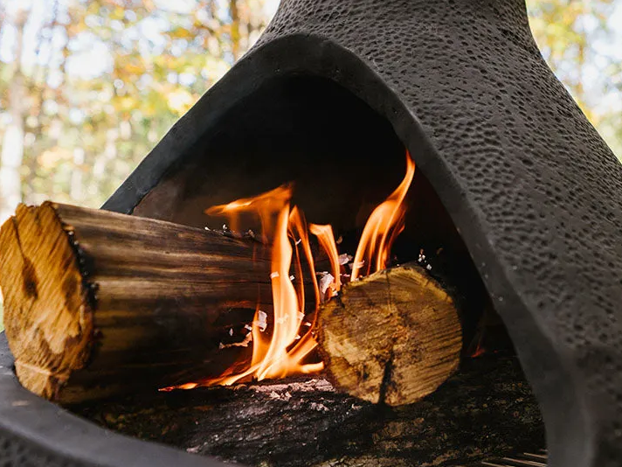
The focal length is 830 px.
[request] Camera distance of the burning log seen at (339, 423)?
A) 1372 mm
B) 719 mm
C) 377 mm
[reply] B
